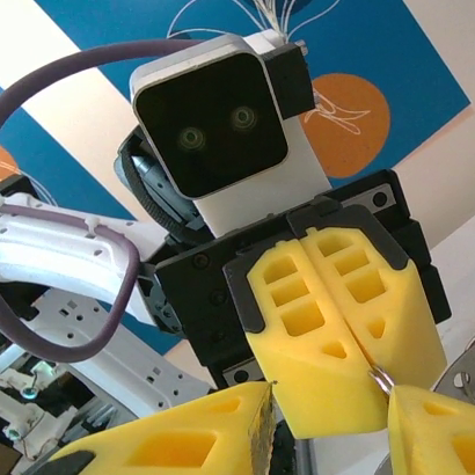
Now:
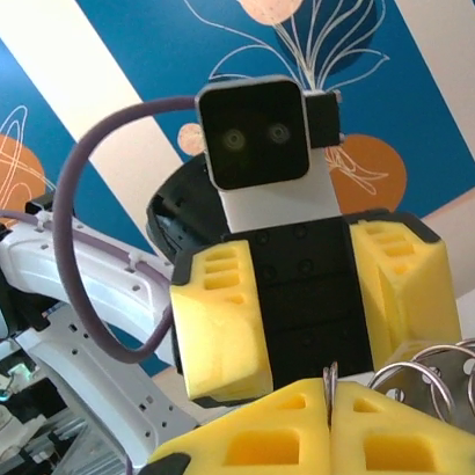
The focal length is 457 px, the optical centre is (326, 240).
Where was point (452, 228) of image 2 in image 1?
[444, 155]
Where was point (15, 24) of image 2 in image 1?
out of view
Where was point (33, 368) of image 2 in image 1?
[53, 364]
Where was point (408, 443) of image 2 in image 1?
on the gripper
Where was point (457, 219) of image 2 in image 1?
[448, 146]
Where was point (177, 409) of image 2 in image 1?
[188, 376]
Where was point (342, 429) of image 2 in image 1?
on the gripper
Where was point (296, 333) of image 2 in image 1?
moved
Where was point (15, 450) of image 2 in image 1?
[53, 442]
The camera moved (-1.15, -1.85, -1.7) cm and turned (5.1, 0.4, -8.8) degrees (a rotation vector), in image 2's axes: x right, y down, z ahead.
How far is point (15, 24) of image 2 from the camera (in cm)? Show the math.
Match in image 1: out of view, so can't triangulate
Estimated depth ≈ 65.9 cm
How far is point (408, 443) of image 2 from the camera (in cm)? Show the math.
Match in image 1: it moves with the camera, so can't triangulate
Estimated depth ≈ 7.1 cm
